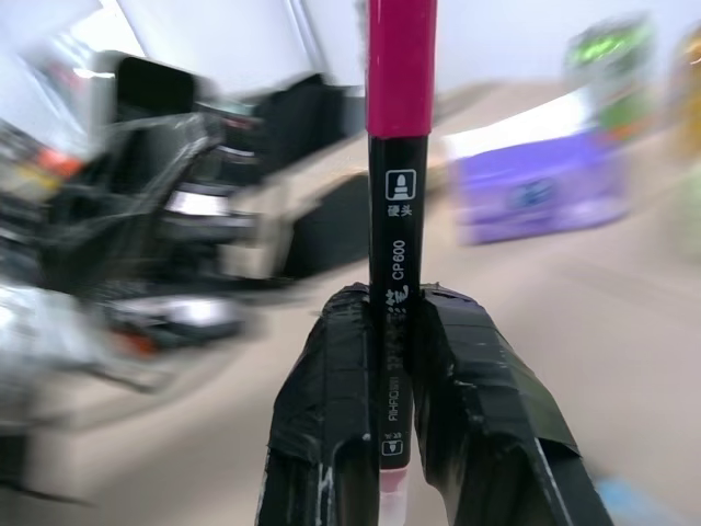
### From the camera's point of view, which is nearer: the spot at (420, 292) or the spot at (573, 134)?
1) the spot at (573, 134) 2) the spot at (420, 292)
2)

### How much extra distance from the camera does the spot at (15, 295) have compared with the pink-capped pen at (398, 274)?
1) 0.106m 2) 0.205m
1)

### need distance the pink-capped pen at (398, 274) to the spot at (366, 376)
0.025m

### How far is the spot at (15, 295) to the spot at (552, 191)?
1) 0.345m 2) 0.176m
1)

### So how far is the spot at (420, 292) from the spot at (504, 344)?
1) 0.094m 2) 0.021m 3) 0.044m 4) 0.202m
2)

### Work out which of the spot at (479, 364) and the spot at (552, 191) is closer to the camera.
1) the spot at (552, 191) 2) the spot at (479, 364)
2)

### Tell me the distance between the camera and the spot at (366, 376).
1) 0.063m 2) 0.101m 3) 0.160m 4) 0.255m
1)

